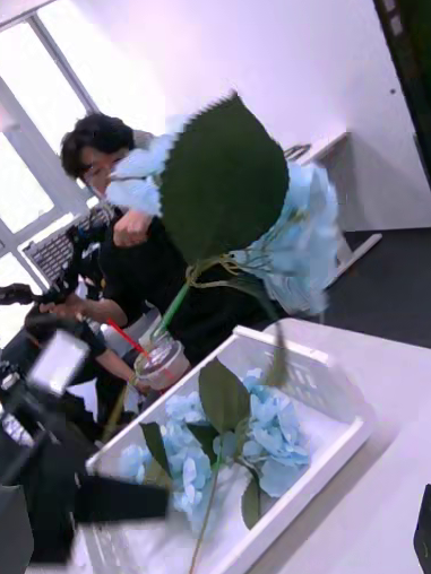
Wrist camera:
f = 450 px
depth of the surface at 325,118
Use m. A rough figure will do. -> ~2.59 m.
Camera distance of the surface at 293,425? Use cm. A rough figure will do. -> ~57 cm.
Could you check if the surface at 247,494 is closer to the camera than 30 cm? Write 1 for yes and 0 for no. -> 0
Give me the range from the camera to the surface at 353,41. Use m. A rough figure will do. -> ~2.16 m.
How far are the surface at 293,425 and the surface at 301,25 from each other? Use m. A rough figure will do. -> ~2.38 m.
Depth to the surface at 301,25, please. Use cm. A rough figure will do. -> ~232 cm.
